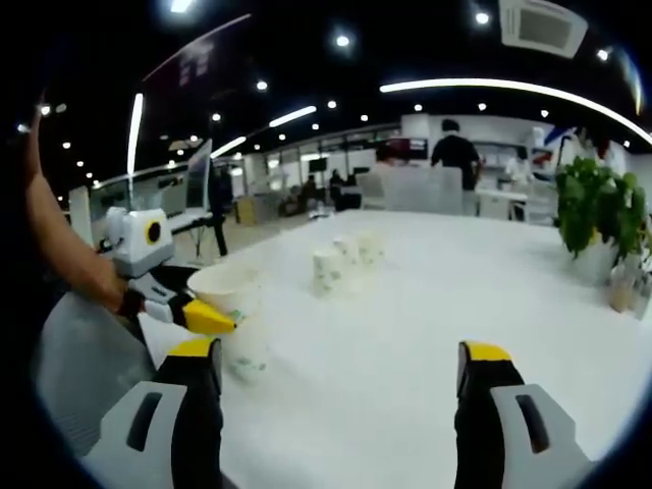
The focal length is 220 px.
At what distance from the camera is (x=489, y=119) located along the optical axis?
3.276m

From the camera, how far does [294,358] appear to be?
247mm

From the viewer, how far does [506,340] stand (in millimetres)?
209

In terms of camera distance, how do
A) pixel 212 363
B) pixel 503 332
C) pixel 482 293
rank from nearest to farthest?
1. pixel 212 363
2. pixel 503 332
3. pixel 482 293

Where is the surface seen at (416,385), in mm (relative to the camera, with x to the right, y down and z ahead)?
(86, 148, 187)

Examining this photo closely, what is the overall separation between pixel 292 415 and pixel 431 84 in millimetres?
3900

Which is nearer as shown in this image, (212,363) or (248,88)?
(212,363)

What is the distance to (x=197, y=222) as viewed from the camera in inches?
22.13

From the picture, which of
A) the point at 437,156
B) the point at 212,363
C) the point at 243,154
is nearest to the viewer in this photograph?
the point at 212,363

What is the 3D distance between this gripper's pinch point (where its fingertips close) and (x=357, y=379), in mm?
123

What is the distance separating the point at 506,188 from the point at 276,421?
204.14 inches

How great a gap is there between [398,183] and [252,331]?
3.696ft

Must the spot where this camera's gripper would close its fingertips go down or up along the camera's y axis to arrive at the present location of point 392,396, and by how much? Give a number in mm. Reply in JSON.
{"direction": "down", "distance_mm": 98}

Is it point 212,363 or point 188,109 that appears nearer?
point 212,363

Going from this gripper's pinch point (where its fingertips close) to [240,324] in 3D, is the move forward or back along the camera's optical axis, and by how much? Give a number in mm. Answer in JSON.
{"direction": "forward", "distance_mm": 48}

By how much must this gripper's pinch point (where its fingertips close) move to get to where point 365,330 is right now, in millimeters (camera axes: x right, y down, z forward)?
(30, 62, 164)

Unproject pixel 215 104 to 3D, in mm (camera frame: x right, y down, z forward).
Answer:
(-2236, -2664, 2875)

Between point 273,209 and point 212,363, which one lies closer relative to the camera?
point 212,363

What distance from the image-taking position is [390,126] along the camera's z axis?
4740 mm

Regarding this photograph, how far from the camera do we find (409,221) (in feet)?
3.058

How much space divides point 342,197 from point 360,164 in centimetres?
119.2

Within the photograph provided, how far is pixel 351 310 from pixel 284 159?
5.588m

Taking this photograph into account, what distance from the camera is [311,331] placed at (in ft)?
0.981

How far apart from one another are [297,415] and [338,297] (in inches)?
9.30

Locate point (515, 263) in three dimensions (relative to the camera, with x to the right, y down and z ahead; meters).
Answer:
(0.461, 0.039, 0.414)

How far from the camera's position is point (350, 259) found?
1.449ft

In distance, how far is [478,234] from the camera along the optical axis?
2.189ft
